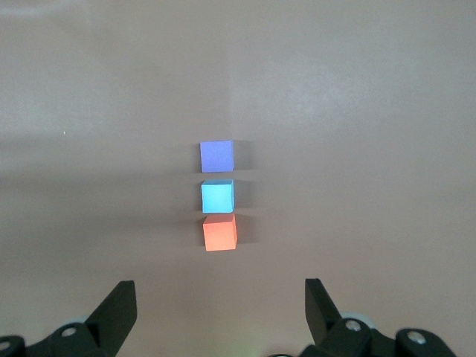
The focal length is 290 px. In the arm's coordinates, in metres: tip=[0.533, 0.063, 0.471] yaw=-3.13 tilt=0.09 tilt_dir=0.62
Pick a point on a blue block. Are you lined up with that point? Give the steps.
Blue block: at (217, 191)
Going straight down, the gripper lands at: (249, 170)
Gap right in the picture ≈ -0.063 m
Gap up in the picture ≈ -0.035 m
Picture right, in the arm's axes = (cos(yaw), sin(yaw)) = (cos(-3.13), sin(-3.13)) = (-1.000, -0.012)
Picture up, in the arm's axes = (-sin(yaw), cos(yaw)) = (0.012, -1.000)
Move = gap right * picture right + gap up * picture up = -0.063 * (-1.000, -0.012) + (-0.035) * (0.012, -1.000) = (0.063, 0.036) m
Goal = tip + move = (0.533, 0.063) + (0.063, 0.036) = (0.596, 0.099) m
Distance to move = sqrt(0.063^2 + 0.036^2) = 0.073 m
Lined up (within 0.02 m)? 0.073 >= 0.02, so no
